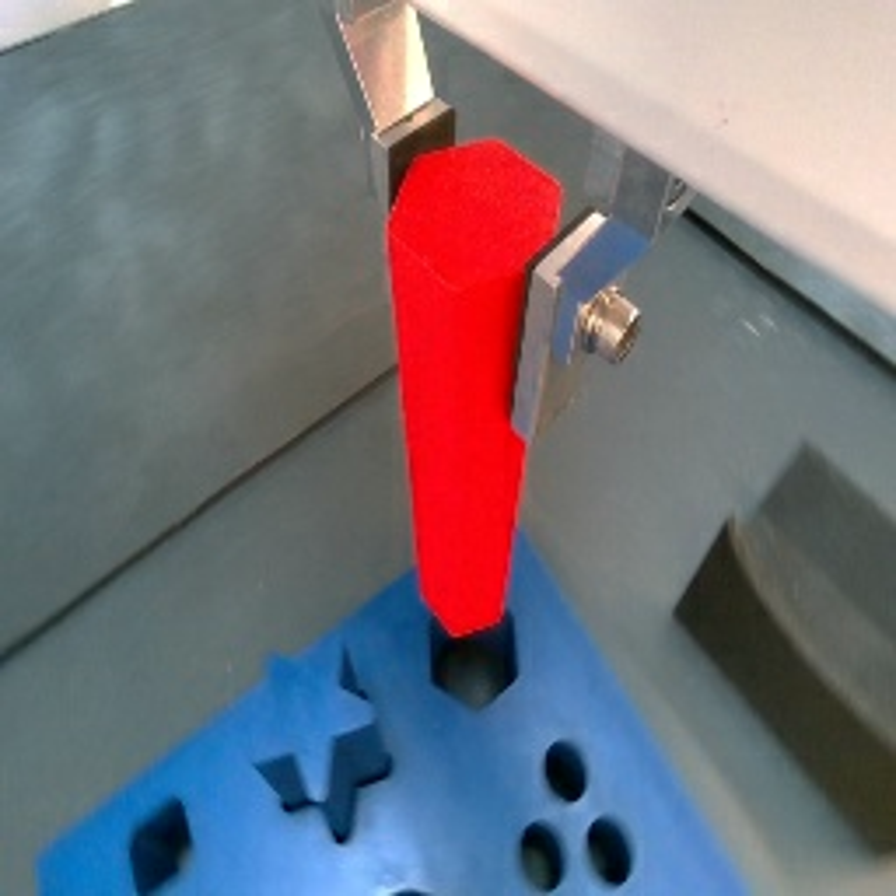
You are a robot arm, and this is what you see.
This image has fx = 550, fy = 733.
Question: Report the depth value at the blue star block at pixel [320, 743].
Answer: 7.3 in

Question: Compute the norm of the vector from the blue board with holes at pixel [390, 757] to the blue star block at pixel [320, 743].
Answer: 2.1 in

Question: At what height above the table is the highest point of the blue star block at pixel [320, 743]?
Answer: 4.0 in

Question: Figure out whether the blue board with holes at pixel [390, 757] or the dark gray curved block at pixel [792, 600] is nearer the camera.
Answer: the blue board with holes

